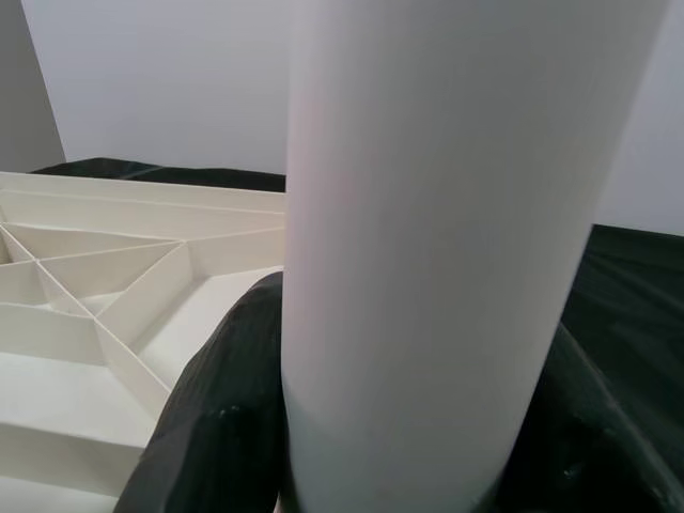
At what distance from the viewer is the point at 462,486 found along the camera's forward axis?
57mm

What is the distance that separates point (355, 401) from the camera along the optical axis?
2.05 inches

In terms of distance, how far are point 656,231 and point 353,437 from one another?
0.550 m

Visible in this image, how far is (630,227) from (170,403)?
554 mm

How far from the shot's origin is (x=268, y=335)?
0.063 m

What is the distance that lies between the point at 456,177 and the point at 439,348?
20 mm

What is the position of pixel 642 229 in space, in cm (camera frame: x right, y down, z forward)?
(33.6, -3.0, 48.2)

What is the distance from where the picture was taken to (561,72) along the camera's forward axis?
0.045m

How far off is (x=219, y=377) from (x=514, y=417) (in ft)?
0.128

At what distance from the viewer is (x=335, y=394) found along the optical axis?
0.173ft

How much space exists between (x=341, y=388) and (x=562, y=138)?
3.9 cm

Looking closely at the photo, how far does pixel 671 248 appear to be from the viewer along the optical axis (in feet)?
1.555

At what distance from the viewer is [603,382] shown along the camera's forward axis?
0.195 feet

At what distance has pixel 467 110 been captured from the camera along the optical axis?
0.148 ft

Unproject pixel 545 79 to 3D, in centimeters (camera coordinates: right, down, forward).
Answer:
(2.1, -1.8, 4.5)

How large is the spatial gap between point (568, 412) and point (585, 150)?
0.107 ft

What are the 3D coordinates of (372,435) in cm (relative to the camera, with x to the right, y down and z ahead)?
(0.3, 2.2, 5.3)

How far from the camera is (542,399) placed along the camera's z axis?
57 mm
